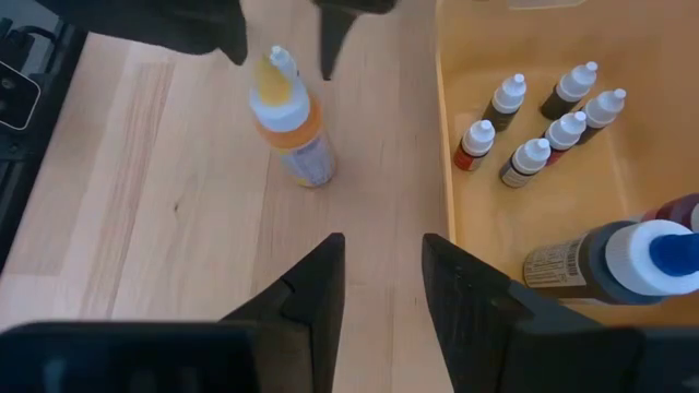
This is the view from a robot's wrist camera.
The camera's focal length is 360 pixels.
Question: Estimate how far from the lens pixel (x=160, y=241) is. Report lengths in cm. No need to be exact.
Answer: Close to 24cm.

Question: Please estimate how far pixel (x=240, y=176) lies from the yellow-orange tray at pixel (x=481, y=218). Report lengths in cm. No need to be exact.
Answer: Somewhere around 17cm.

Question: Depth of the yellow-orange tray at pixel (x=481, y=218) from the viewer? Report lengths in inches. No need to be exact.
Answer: It's roughly 9in from the lens.

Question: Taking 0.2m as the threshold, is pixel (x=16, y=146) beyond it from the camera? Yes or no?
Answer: yes

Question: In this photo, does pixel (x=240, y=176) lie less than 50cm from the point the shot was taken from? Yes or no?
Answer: yes

